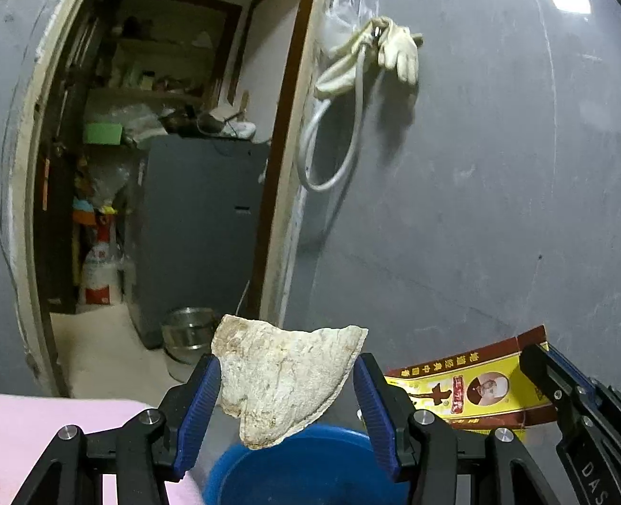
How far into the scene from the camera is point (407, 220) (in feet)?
2.160

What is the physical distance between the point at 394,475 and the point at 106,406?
28.9 cm

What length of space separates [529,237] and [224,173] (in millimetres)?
997

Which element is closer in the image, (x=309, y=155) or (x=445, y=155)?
(x=445, y=155)

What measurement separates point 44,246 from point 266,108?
1.270 m

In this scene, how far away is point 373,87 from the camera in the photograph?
72.8 centimetres

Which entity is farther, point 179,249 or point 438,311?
point 179,249

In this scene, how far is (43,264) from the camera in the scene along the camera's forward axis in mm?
534

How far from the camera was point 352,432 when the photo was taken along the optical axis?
351mm

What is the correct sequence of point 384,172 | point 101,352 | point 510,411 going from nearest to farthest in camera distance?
1. point 510,411
2. point 384,172
3. point 101,352

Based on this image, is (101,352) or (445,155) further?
(101,352)

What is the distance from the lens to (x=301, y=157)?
66.9 cm

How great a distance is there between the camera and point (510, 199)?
0.459 m

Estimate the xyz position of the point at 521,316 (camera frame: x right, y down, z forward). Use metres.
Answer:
(0.399, 0.105, 0.432)

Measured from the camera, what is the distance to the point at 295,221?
2.735 feet

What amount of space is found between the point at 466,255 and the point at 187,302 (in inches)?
38.80

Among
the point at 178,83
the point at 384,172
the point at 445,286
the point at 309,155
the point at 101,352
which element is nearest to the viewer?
the point at 445,286

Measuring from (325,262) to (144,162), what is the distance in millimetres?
738

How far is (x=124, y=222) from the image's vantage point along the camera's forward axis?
131.6cm

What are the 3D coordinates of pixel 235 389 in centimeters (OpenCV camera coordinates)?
(-3.1, 5.6, 10.8)

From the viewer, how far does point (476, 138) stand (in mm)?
511

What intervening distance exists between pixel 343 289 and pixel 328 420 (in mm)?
434

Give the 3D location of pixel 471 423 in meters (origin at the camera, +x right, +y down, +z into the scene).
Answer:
(0.095, 0.092, 0.126)
